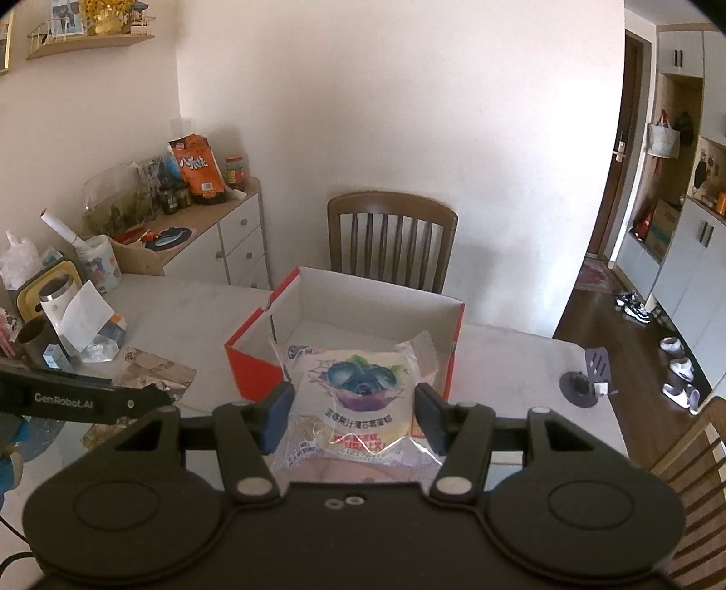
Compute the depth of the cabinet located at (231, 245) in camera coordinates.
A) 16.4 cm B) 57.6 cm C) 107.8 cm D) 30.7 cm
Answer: C
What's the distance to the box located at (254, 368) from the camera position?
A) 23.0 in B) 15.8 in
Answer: B
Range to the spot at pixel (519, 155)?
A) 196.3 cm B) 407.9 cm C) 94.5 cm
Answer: C
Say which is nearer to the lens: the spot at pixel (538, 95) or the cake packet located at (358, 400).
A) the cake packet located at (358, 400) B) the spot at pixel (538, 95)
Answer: A
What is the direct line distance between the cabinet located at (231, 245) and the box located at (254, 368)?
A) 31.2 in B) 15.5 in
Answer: A
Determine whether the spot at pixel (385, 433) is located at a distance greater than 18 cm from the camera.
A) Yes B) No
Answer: B
